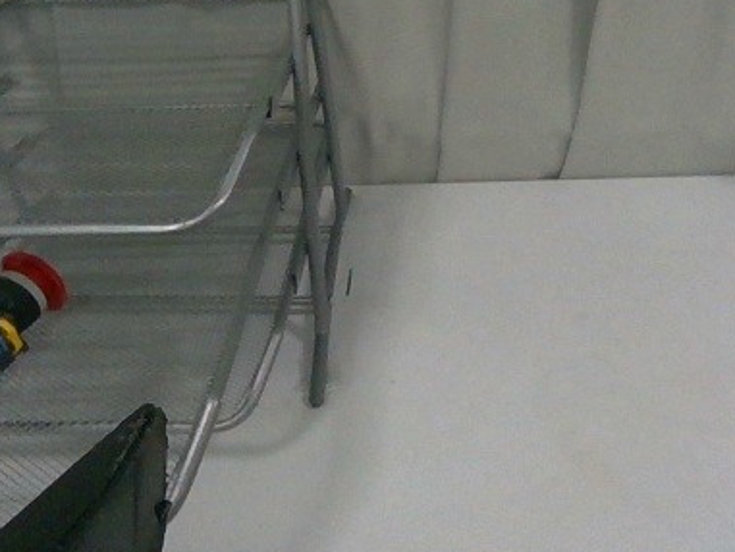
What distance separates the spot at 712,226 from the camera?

24.6 inches

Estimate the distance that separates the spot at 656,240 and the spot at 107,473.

23.2 inches

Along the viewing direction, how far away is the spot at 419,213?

25.9 inches

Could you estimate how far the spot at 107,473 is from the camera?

3.4 inches

